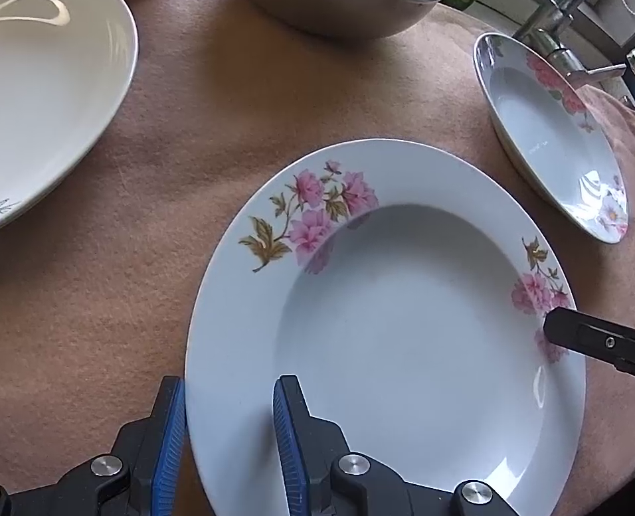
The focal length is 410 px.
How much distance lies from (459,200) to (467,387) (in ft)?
0.276

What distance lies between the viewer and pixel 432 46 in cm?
27.6

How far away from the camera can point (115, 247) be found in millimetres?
142

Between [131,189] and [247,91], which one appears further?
[247,91]

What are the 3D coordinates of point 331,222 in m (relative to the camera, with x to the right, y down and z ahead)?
(0.005, -0.013, 0.154)

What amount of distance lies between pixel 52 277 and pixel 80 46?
0.115 meters

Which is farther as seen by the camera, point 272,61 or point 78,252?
point 272,61

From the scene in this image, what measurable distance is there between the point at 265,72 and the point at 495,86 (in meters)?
0.177

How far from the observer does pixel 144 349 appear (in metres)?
0.134

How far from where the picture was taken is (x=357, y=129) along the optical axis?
0.677 feet

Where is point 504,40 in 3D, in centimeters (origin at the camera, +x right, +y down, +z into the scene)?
(16.0, -17.3, 27.2)

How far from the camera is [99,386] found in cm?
12.4

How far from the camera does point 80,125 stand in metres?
0.139

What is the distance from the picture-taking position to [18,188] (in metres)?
0.125

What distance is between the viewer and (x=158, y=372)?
13.4 centimetres

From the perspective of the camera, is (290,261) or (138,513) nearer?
(138,513)

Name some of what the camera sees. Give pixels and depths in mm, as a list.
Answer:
- pink plate (405,346): 164 mm
- pink cloth (133,273): 141 mm

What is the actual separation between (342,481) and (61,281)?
0.122 m
